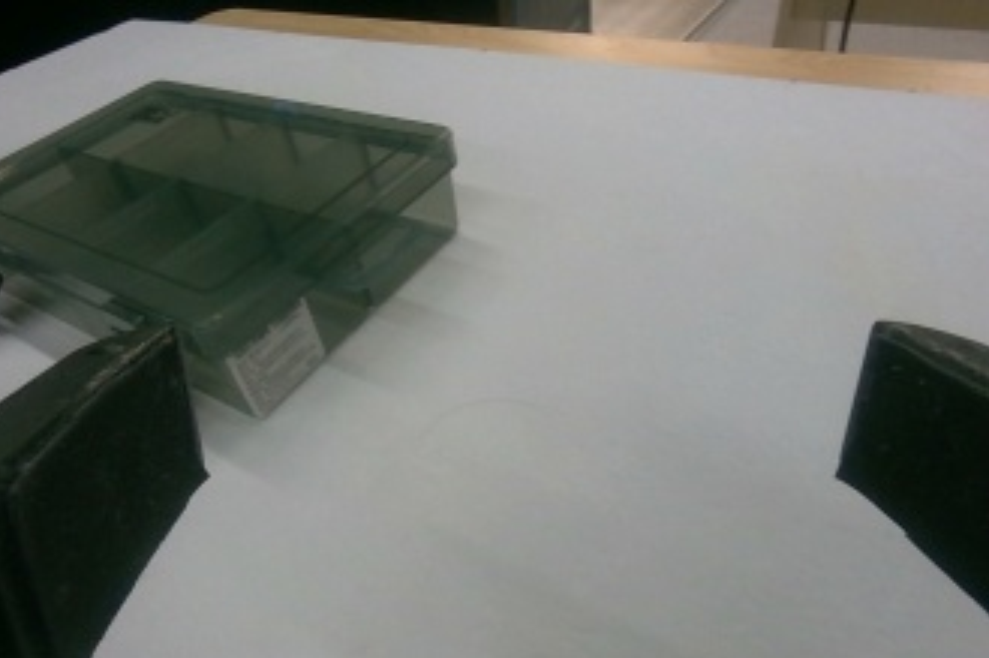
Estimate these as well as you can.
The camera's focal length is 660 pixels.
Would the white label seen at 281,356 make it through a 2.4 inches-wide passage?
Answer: Yes
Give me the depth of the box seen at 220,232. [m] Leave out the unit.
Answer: 0.242
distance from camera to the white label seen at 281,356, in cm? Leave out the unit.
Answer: 22.3
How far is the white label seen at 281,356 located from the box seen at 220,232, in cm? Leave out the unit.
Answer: 5.7
